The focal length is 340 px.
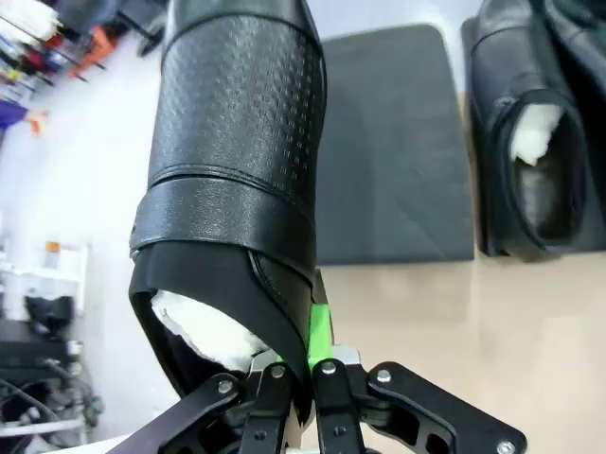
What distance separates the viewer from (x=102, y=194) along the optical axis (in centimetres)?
211.7

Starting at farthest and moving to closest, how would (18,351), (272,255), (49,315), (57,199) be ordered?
(57,199) > (49,315) > (18,351) > (272,255)

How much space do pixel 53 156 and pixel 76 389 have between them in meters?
2.165

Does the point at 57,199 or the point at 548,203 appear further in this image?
the point at 57,199

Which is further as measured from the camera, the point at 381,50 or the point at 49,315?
the point at 49,315

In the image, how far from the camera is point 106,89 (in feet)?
8.011

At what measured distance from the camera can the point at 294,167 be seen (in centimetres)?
11.9

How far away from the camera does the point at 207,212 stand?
0.100 m

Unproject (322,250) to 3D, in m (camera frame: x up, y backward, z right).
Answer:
(-0.018, -0.356, 0.018)

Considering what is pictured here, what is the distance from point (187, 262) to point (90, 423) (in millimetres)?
2568

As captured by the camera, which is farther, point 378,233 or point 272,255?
point 378,233

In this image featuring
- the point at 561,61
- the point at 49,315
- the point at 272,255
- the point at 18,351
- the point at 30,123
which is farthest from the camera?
the point at 30,123

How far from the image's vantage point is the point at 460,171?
0.303 meters

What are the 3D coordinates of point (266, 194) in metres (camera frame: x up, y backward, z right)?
(0.012, -0.109, -0.012)

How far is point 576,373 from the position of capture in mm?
281

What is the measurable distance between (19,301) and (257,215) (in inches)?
140.45

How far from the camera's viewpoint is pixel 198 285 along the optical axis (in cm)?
9.3

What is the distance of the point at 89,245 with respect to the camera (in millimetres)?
2081

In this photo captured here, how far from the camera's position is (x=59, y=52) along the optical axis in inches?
104.02

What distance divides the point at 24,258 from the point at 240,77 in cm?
368.5

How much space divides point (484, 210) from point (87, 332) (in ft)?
7.958

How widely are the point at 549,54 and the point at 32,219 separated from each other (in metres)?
3.726

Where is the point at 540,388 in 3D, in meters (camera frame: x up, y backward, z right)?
(-0.177, -0.296, 0.268)
